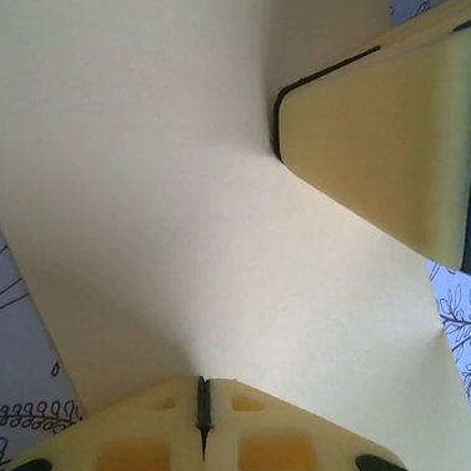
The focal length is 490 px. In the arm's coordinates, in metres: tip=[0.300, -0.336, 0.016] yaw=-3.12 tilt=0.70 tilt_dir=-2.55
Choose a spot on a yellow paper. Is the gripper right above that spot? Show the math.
Yellow paper: at (109, 61)
Going straight down, the gripper lands at: (194, 398)
Offset right in the image ≈ -0.017 m
Offset up in the image ≈ 0.062 m
Image right, in the arm's axes = (cos(yaw), sin(yaw)) = (cos(-3.12), sin(-3.12)) = (-1.000, -0.022)
Image up, in the arm's axes = (-sin(yaw), cos(yaw)) = (0.022, -1.000)
Move = offset right × image right + offset up × image up = -0.017 × (-1.000, -0.022) + 0.062 × (0.022, -1.000) = (0.018, -0.062) m
Target = tip + move = (0.300, -0.336) + (0.018, -0.062) = (0.318, -0.398) m
Distance to move = √(0.018² + (-0.062)²) = 0.065 m
Lined up (within 0.02 m)? 0.065 ≥ 0.02, so no
